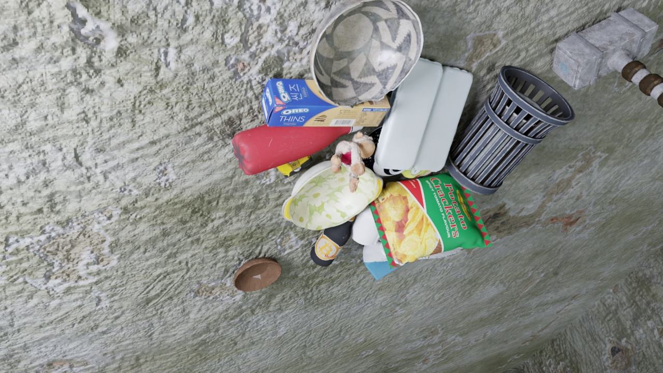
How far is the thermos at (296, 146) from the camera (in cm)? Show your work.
Edge pixels: (239, 166), (352, 128)
Real span parallel to the image plane: about 20.6 cm
Span in pixels = sqrt((352 - 239)^2 + (166 - 128)^2) = 119 px
Focal length: about 480 px
Depth = focal length * real span / span in pixels = 480 * 20.6 / 119 = 83.1 cm
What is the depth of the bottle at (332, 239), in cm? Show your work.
Edge pixels: (353, 217), (319, 265)
Real span parallel to the image plane: about 13.6 cm
Span in pixels = sqrt((353 - 319)^2 + (265 - 217)^2) = 59 px
Depth = focal length * real span / span in pixels = 480 * 13.6 / 59 = 110.6 cm
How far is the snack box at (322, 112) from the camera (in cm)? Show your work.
Edge pixels: (261, 103), (389, 104)
Real span parallel to the image plane: about 21.1 cm
Span in pixels = sqrt((389 - 261)^2 + (104 - 103)^2) = 128 px
Depth = focal length * real span / span in pixels = 480 * 21.1 / 128 = 79.1 cm
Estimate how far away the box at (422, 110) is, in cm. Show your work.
Edge pixels: (425, 59), (386, 175)
Real span parallel to the image plane: about 23.1 cm
Span in pixels = sqrt((425 - 386)^2 + (175 - 59)^2) = 122 px
Depth = focal length * real span / span in pixels = 480 * 23.1 / 122 = 90.9 cm
